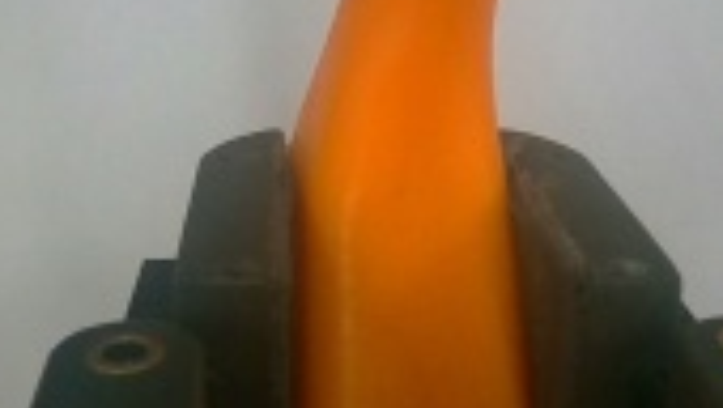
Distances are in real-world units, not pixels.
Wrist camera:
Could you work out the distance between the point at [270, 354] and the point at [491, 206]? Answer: 25 mm
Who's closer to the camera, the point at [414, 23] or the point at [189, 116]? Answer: the point at [414, 23]
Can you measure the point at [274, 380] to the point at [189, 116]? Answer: 135 mm
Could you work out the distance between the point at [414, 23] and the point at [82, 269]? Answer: 132 mm
